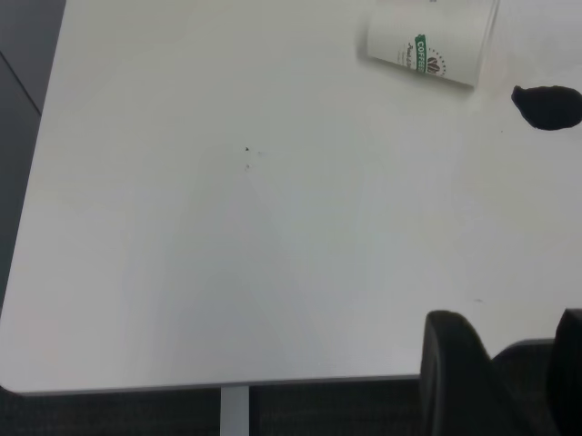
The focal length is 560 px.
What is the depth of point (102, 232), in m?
0.528
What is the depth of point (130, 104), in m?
0.596
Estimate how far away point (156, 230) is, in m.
0.528
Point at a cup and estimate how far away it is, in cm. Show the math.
Location: (427, 46)
Edges: (371, 15), (483, 43)
Size in pixels = sqrt((483 - 371)^2 + (43 - 15)^2) = 115 px
Actual size ≈ 12.3 cm
Distance from the camera = focal length * actual size / size in pixels = 560 * 12.3 / 115 = 59.9 cm
